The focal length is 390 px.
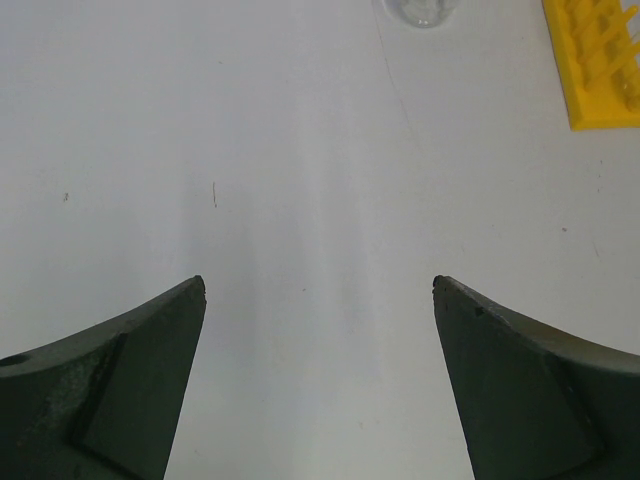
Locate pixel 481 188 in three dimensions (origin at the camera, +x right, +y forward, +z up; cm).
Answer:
(15.4, 37.9, 5.3)

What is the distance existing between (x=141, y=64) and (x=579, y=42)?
17.90 inches

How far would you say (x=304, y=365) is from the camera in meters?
0.336

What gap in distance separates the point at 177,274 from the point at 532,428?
322 millimetres

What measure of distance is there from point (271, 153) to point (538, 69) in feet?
0.978

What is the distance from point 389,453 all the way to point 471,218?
0.222m

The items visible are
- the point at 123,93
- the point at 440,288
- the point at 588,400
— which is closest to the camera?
the point at 588,400

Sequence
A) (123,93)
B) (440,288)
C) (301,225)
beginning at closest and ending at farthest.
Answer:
(440,288)
(301,225)
(123,93)

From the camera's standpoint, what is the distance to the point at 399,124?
0.391 metres

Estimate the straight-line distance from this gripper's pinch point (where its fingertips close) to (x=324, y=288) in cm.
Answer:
20.3

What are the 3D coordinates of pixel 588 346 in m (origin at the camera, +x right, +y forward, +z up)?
(0.056, 0.082, -0.022)

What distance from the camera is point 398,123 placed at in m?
0.391

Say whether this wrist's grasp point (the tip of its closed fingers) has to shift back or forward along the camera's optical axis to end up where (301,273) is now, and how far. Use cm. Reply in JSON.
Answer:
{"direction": "forward", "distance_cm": 20.5}

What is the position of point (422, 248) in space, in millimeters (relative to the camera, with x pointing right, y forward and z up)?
(92, 363, -5)

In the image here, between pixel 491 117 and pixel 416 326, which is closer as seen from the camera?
pixel 416 326

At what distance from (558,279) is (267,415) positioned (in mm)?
290

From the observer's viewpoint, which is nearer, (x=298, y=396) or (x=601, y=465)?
(x=601, y=465)

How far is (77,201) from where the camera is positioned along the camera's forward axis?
0.362 m

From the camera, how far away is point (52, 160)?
0.371 meters

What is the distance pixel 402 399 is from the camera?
13.09 inches

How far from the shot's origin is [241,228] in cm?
36.1

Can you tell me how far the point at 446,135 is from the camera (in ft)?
1.281

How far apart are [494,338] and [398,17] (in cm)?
42.4

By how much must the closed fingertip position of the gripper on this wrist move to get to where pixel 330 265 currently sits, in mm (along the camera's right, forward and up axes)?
(8, 207, -3)

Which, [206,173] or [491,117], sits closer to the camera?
[206,173]

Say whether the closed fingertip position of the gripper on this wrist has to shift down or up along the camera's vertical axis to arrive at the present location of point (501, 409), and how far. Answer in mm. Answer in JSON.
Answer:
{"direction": "down", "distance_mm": 22}

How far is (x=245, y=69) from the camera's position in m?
0.400
